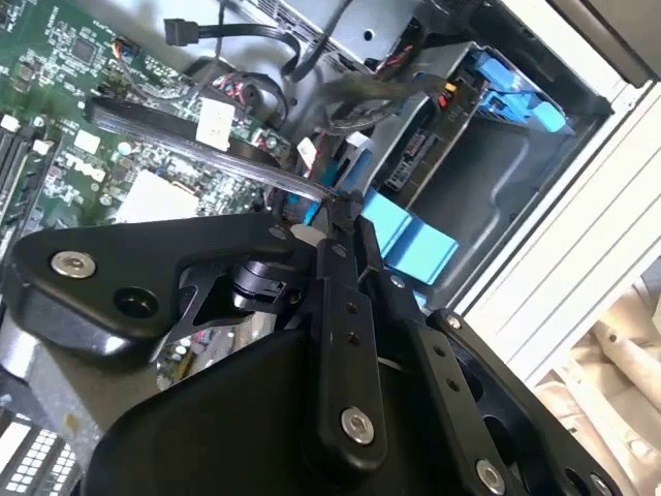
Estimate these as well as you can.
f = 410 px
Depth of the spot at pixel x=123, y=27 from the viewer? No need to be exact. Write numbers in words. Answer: twenty-seven centimetres
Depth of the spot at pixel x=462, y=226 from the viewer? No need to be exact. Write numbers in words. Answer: twenty-three centimetres
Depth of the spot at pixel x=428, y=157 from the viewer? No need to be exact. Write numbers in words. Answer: nineteen centimetres
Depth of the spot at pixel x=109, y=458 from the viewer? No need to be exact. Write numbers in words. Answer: five centimetres
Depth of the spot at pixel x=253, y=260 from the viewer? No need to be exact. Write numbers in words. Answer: ten centimetres
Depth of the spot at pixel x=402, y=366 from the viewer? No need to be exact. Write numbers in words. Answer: nine centimetres
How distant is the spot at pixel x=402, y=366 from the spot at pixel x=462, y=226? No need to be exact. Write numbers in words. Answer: fifteen centimetres
